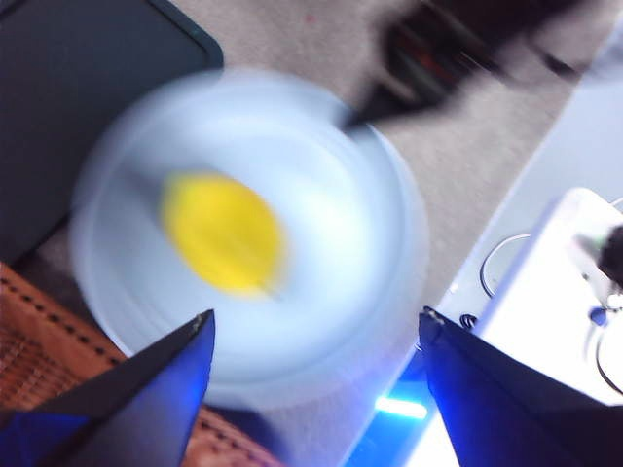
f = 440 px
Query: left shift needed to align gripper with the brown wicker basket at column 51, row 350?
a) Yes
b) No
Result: a
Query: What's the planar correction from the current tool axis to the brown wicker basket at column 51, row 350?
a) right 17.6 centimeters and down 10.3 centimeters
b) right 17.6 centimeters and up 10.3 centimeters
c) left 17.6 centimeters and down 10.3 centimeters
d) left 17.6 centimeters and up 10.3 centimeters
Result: c
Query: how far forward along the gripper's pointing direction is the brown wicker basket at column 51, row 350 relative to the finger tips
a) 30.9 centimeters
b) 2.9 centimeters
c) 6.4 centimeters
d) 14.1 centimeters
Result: d
